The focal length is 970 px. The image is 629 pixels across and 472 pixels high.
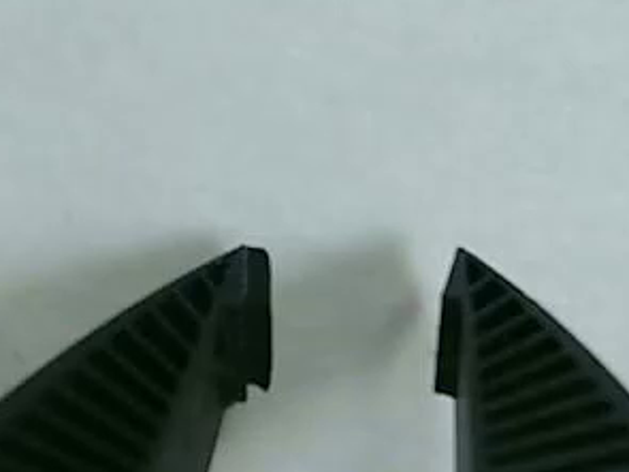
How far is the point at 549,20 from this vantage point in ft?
0.43

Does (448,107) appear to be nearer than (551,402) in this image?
No

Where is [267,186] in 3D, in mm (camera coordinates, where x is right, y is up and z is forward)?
(-6, 6, 127)

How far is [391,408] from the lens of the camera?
0.448 ft

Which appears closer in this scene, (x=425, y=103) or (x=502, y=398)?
(x=502, y=398)

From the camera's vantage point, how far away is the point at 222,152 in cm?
12.4

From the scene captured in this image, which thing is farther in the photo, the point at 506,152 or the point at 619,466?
the point at 506,152

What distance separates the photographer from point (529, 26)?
0.13 metres

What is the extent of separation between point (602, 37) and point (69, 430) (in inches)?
3.42

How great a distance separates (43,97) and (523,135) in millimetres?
64

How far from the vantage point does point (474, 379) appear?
0.10 m

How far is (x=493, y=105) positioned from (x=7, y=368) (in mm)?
72

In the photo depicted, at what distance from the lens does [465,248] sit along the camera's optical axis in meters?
0.14

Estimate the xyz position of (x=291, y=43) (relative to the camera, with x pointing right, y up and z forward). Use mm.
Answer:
(-3, 25, 124)

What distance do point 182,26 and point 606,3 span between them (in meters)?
0.06

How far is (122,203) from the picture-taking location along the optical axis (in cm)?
12.3

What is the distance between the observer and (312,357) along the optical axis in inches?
5.22

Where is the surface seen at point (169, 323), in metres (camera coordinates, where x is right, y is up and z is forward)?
(-0.016, -0.010, 0.111)

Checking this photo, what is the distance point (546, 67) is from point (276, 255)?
4.5cm

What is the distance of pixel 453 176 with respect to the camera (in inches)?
5.20
